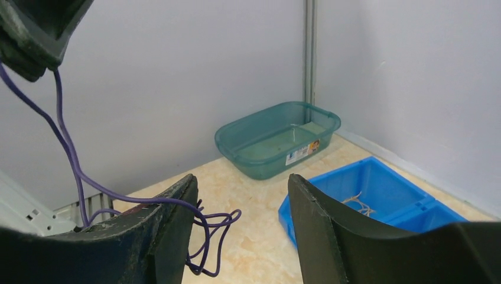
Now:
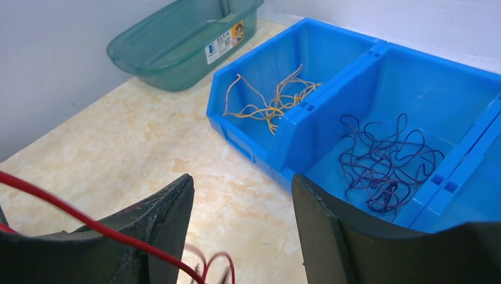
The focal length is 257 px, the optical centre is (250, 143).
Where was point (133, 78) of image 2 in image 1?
[225, 157]
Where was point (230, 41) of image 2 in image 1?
[306, 151]
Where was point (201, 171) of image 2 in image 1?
[262, 254]
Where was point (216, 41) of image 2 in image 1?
[296, 151]
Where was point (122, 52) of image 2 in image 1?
[224, 139]
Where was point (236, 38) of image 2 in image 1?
[312, 149]
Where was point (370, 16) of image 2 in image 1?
[430, 160]
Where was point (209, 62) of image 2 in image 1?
[287, 164]
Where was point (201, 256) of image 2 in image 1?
out of view
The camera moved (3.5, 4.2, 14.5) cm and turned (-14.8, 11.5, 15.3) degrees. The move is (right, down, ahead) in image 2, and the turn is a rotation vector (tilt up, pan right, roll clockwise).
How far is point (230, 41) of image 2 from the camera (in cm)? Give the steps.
In image 1: (306, 151)
Lens distortion: small
With the camera's turn undone = (306, 151) rotated by (14.8, -11.5, -15.3) degrees = (246, 76)
Disparity in y = 76 − 41 = 35 px
Pixels from centre = 76 − 143 = -67 px
Depth = (focal length × move down − pixels from centre × move ahead) ÷ disparity = (257 × 4.2 − (-67) × 14.5) ÷ 35 = (1079.4 − (-971.5)) ÷ 35 = 2050.9 ÷ 35 = 58.6 cm
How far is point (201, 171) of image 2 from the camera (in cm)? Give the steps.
In image 1: (262, 254)
Lens distortion: small
With the camera's turn undone = (262, 254) rotated by (14.8, -11.5, -15.3) degrees = (230, 182)
Disparity in x = 230 − 201 = 29 px
Pixels from centre = 230 − 250 = -20 px
Depth = (focal length × move right − pixels from centre × move ahead) ÷ disparity = (257 × 3.5 − (-20) × 14.5) ÷ 29 = (899.5 − (-290)) ÷ 29 = 1189.5 ÷ 29 = 41.0 cm
